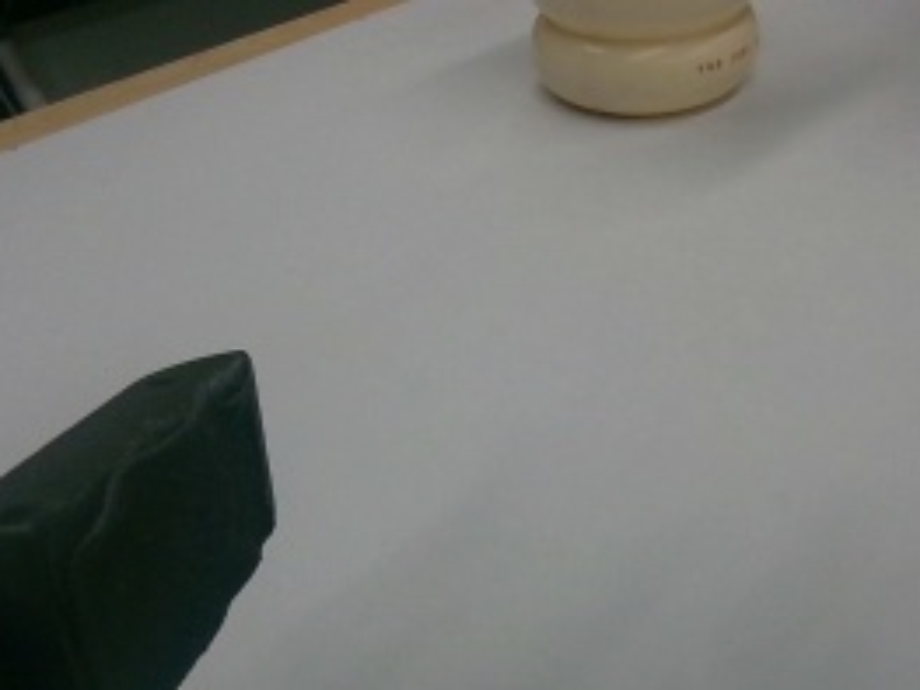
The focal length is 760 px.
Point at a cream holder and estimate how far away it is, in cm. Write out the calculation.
Location: (638, 57)
Edges: (536, 57), (753, 57)
Span in pixels = 753 − 536 = 217 px
Real span ≈ 9.5 cm
Distance = focal length × real span ÷ span in pixels = 760 × 9.5 ÷ 217 = 33.3 cm
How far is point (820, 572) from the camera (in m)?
0.172
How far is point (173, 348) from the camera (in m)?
0.246
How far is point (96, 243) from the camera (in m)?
0.296
